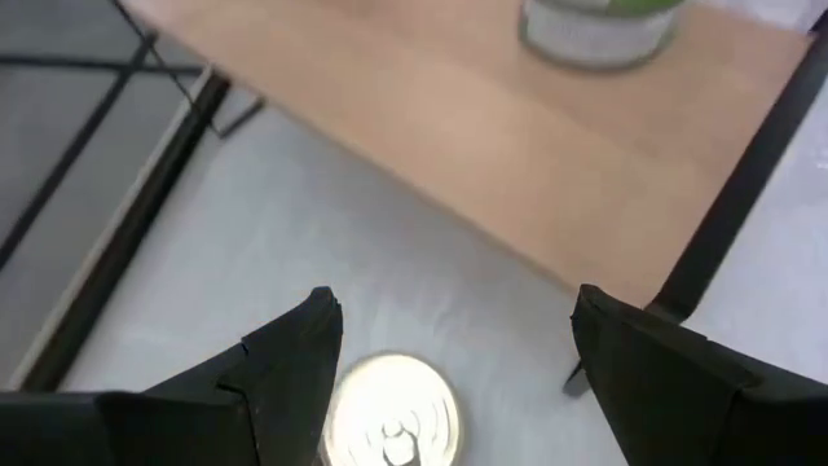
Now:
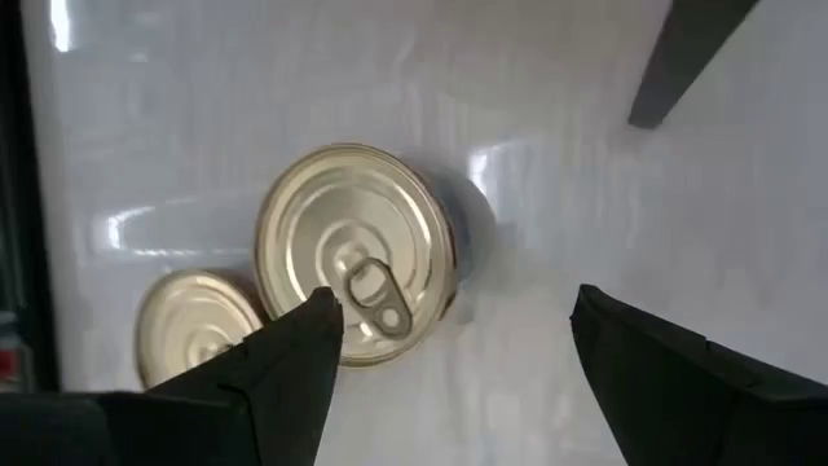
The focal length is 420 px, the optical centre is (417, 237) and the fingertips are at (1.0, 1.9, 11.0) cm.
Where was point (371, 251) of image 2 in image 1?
[408, 427]
